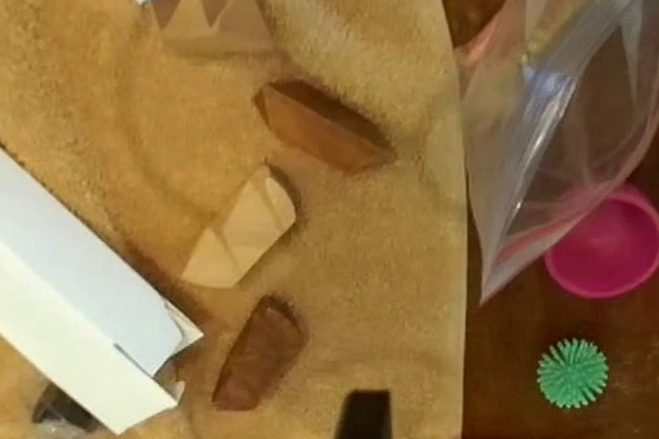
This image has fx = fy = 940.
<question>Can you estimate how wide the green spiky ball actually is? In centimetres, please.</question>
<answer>3.8</answer>
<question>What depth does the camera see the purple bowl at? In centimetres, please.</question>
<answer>47.7</answer>
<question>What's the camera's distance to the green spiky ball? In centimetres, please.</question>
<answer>50.8</answer>
